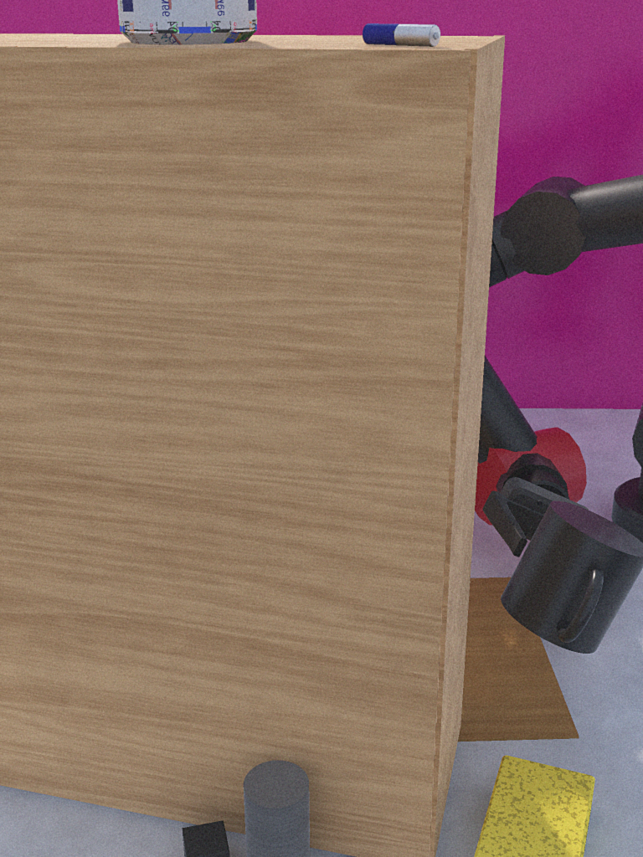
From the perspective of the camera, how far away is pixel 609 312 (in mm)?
1411

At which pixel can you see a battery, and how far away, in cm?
(401, 34), 51.7 cm

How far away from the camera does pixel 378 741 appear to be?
666 millimetres

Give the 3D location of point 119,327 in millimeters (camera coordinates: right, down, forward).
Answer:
(-120, -60, 591)

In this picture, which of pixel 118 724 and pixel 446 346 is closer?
pixel 446 346

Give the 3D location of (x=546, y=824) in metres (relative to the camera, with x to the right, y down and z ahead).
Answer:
(0.157, 0.277, 0.696)

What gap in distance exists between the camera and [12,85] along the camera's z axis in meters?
0.548

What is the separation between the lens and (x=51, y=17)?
1.279 m

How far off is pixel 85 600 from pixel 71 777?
16.6 centimetres

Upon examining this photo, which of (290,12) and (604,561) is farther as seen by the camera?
(290,12)

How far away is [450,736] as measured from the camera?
0.743 meters

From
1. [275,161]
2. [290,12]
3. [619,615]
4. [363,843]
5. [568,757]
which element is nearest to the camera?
[275,161]

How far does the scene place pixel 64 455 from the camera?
2.091ft

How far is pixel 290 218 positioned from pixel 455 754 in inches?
19.03

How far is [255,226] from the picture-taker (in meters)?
0.544

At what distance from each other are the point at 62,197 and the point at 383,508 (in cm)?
25.8

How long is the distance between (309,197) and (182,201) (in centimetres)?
7.3

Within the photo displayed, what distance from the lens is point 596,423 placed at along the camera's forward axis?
1421 millimetres
